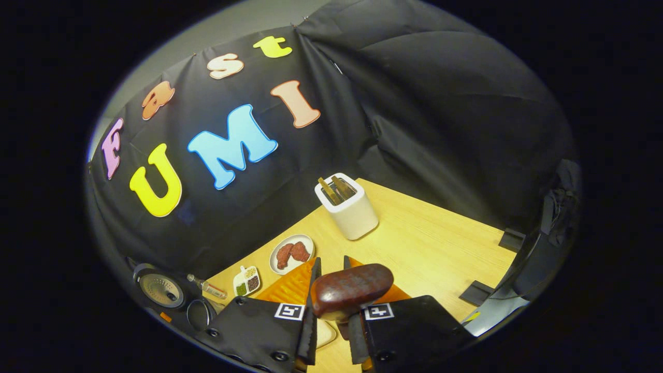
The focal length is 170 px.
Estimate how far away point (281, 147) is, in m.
0.767
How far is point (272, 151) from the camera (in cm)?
74.5
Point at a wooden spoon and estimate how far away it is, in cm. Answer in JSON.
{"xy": [352, 290], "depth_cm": 6.4}
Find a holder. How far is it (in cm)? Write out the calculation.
Location: (348, 210)
Opposite edges: (330, 215), (364, 191)
Size in pixels = √((364 − 330)² + (215 − 191)²) = 42 px
Real size ≈ 12.3 cm
Depth = focal length × real size ÷ size in pixels = 170 × 12.3 ÷ 42 = 49.8 cm
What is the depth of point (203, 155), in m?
0.572
